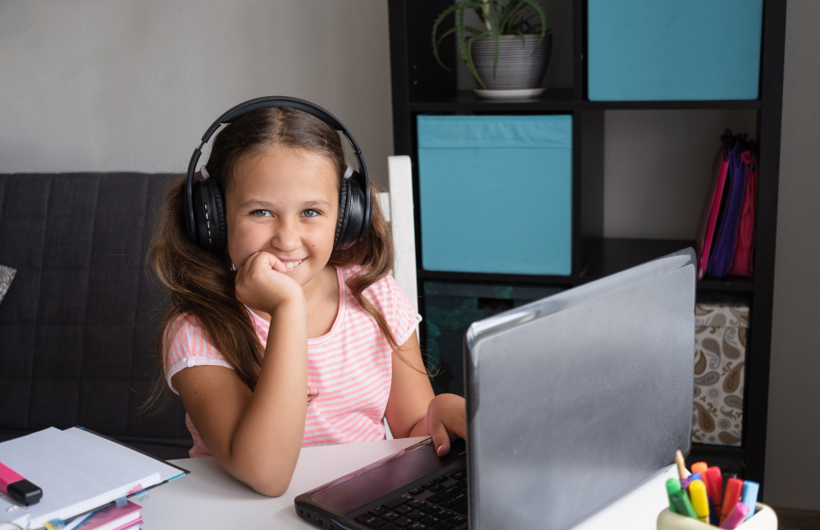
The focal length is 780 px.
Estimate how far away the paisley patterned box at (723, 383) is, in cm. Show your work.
Edge pixels: (722, 304), (718, 445)
Actual span across the line of sight ≈ 30.9 cm
Span in the image = √((722 - 718)² + (445 - 304)²) = 141 px
Depth = focal length · actual span / span in the image = 780 · 30.9 / 141 = 170.9 cm
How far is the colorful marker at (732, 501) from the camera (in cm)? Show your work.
Edge pixels: (733, 477), (723, 527)
Actual span across the line of sight ≈ 3.6 cm
Span in the image = √((733 - 723)² + (527 - 477)²) = 51 px
Depth = focal length · actual span / span in the image = 780 · 3.6 / 51 = 55.1 cm
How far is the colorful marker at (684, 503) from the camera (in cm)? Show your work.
Edge pixels: (680, 488), (693, 518)
Actual span across the line of sight ≈ 2.3 cm
Span in the image = √((693 - 680)² + (518 - 488)²) = 33 px
Depth = focal length · actual span / span in the image = 780 · 2.3 / 33 = 54.4 cm
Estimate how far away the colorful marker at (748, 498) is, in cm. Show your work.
Edge pixels: (752, 481), (745, 520)
Actual span across the line of sight ≈ 2.8 cm
Span in the image = √((752 - 745)² + (520 - 481)²) = 40 px
Depth = focal length · actual span / span in the image = 780 · 2.8 / 40 = 54.6 cm
